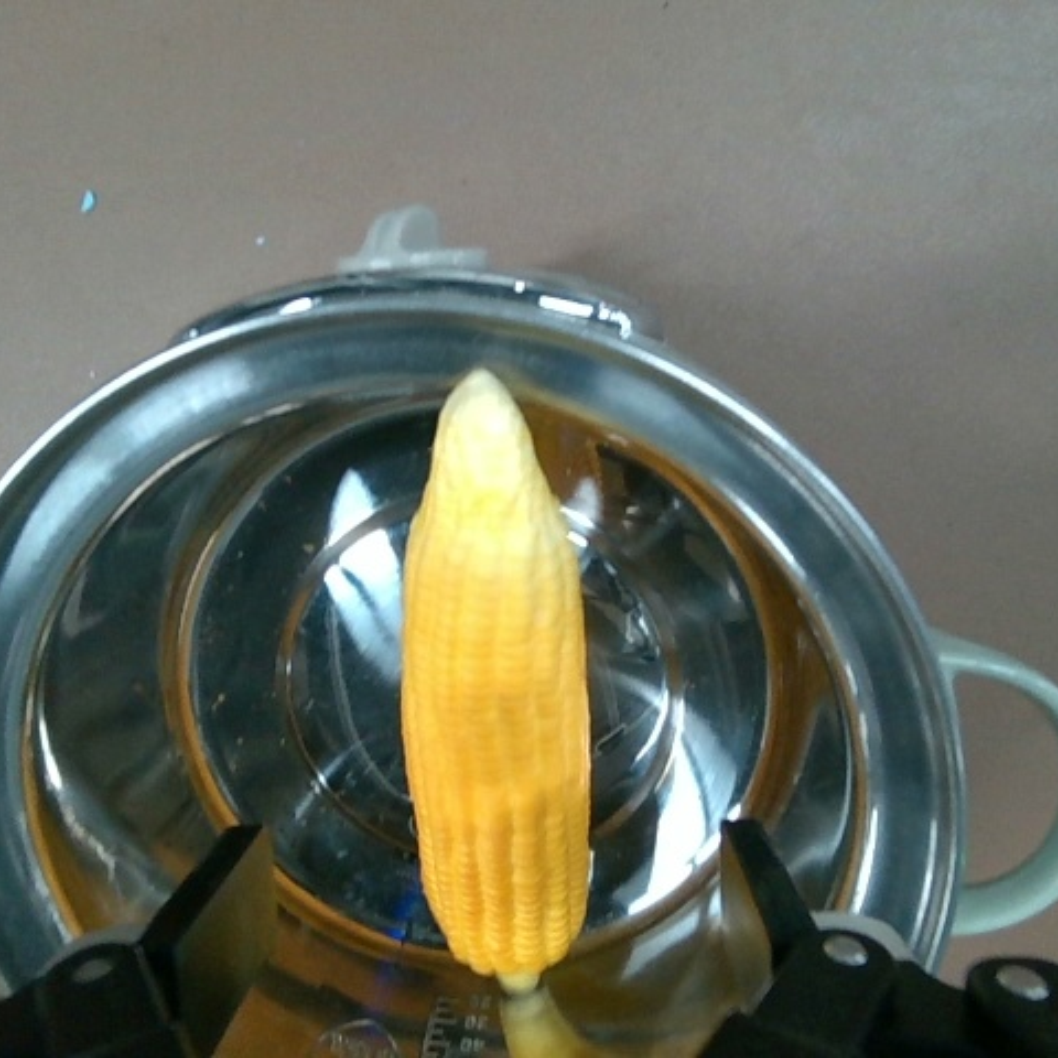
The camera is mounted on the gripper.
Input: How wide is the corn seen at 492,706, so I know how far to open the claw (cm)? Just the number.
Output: 3.9
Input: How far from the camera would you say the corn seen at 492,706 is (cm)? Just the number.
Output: 17.8
